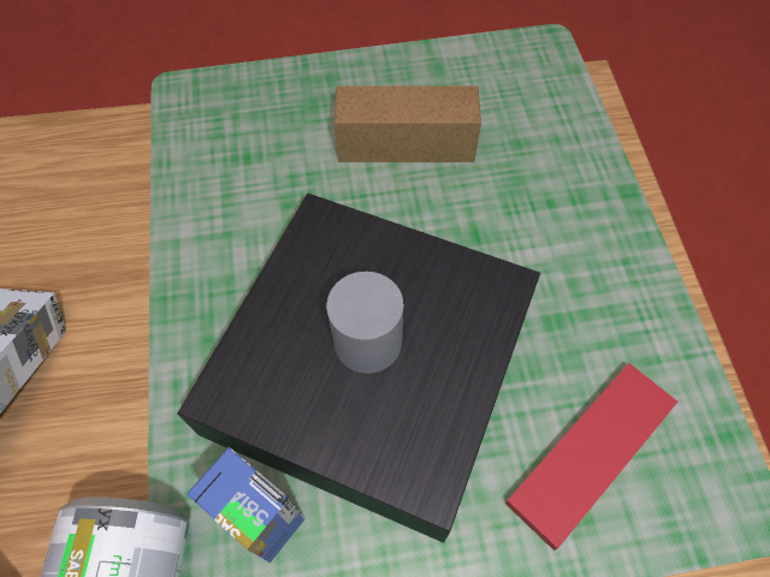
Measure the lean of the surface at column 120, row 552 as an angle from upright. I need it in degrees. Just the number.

66

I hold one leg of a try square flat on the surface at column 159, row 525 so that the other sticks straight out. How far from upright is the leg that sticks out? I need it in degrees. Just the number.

53

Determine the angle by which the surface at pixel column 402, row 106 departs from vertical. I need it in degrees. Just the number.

90

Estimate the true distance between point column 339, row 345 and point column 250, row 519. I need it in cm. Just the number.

7.9

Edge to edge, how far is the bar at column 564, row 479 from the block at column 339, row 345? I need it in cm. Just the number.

2.0

